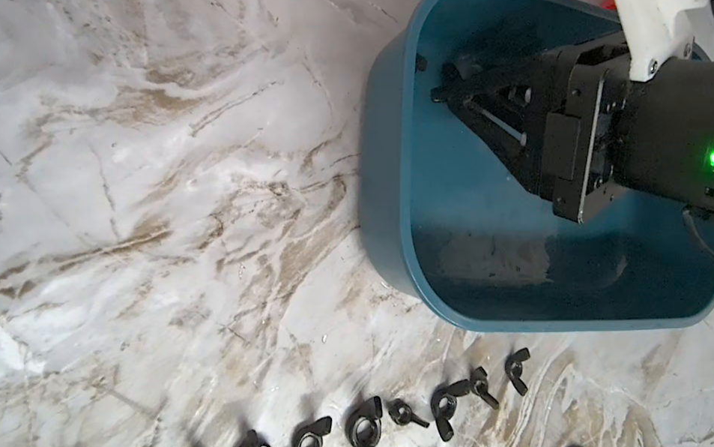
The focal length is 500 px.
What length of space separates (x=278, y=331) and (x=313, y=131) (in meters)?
0.102

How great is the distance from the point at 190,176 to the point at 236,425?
11.9cm

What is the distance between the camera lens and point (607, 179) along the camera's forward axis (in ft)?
0.753

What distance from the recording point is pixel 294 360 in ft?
0.886

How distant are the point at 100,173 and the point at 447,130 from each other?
19.7 cm

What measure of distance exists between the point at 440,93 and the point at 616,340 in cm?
22.0

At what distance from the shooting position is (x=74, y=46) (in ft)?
0.722

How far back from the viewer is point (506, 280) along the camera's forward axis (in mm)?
332

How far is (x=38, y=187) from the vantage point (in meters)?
0.214

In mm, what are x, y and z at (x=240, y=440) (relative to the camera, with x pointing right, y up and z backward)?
(-60, -102, -257)

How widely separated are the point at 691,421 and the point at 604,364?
0.350ft

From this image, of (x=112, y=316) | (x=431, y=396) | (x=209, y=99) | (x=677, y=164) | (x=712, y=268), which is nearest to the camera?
(x=677, y=164)

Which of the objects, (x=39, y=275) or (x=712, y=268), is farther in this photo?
(x=712, y=268)

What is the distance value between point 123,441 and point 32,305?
7.2 centimetres

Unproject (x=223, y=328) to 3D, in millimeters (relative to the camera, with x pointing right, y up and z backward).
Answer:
(-68, -49, -253)

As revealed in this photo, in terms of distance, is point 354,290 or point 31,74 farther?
point 354,290

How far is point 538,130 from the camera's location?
0.778 ft

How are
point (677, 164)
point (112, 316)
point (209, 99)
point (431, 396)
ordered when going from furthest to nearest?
point (431, 396)
point (209, 99)
point (112, 316)
point (677, 164)

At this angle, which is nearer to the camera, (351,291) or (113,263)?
(113,263)

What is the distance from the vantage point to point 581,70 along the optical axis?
21.4 centimetres

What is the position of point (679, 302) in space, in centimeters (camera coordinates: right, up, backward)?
(19.9, -4.5, -33.6)

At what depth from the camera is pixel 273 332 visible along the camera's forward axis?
0.868 feet

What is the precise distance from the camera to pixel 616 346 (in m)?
0.384
